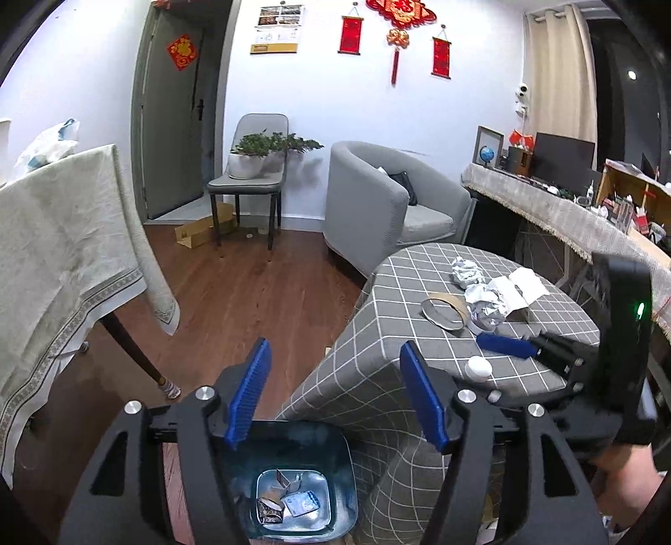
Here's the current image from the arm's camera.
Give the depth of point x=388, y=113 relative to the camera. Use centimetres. 141 centimetres or so.
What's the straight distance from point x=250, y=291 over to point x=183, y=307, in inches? Estimated: 13 inches.
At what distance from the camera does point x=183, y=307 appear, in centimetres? Around 100 centimetres.
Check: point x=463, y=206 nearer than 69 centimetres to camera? No.
